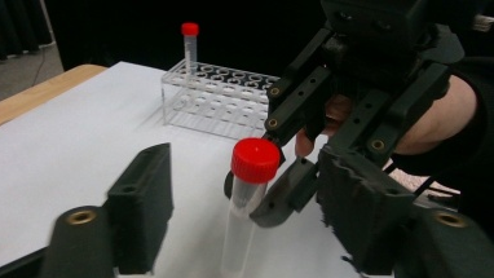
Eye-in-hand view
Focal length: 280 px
Q: width of the red screw cap at x=256, y=157 (cm)?
A: Best guess: 2.1 centimetres.
